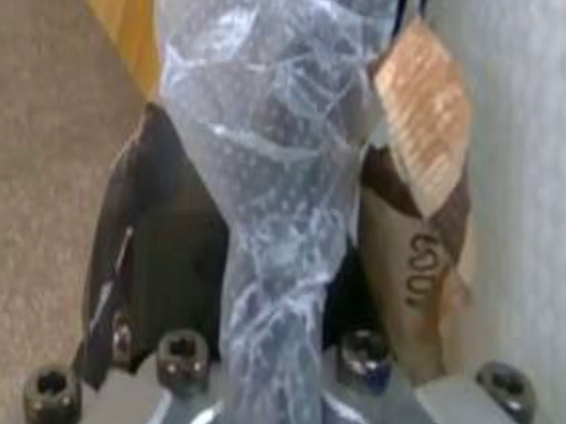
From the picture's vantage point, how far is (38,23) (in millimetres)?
613

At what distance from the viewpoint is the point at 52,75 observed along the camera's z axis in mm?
588

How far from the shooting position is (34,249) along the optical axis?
49.2 centimetres

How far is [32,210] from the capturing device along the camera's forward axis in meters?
0.508

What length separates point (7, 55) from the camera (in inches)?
22.71

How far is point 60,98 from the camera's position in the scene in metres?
0.579

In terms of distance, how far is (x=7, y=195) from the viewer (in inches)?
19.84

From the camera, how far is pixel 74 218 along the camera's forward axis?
0.522 meters

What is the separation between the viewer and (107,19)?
2.109 ft
